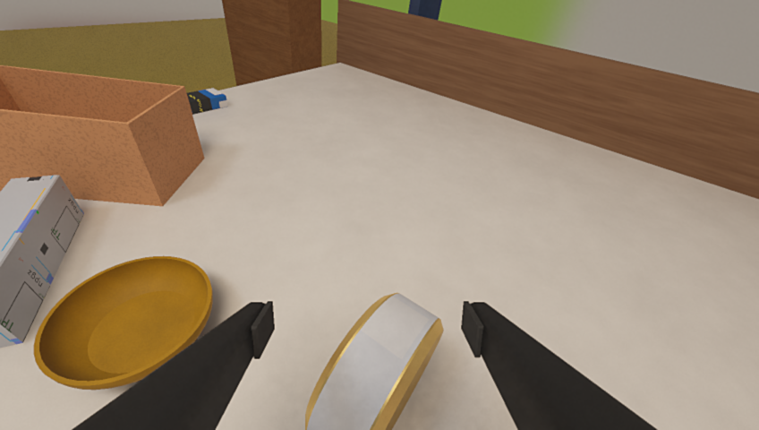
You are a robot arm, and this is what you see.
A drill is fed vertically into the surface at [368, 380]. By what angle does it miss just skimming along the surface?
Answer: 63 deg
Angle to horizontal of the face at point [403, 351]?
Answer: 6 deg
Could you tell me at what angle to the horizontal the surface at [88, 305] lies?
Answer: 55 deg
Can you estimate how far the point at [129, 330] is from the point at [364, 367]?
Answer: 17.7cm
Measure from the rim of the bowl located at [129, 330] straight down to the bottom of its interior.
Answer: 2.1cm
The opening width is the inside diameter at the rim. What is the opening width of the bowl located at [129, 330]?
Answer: 8.5cm
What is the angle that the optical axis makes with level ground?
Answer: 40 deg
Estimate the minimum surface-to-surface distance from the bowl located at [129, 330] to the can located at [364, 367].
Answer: 8.9cm
